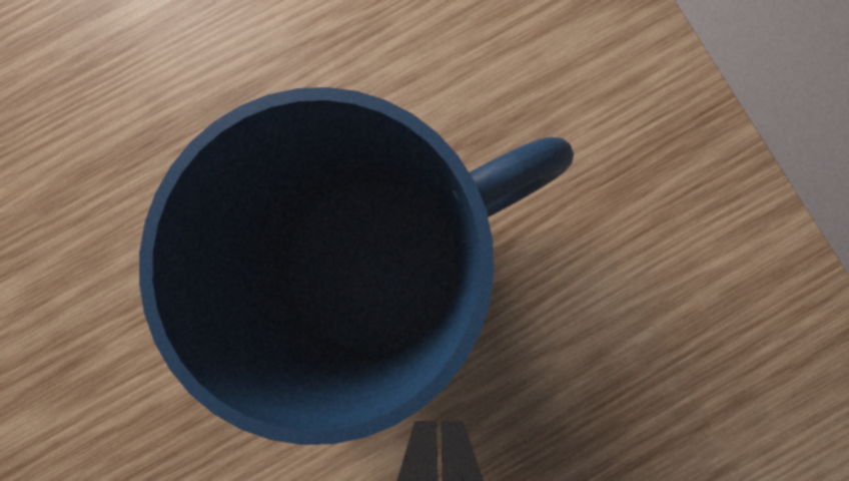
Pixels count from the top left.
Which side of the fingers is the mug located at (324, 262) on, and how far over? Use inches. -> left by 2
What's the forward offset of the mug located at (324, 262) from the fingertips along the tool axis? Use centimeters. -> 10
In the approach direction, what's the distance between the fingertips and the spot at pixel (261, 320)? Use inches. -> 2
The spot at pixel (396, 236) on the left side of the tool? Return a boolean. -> true
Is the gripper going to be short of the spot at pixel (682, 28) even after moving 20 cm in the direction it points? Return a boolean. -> false
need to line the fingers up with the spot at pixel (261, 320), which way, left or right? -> left
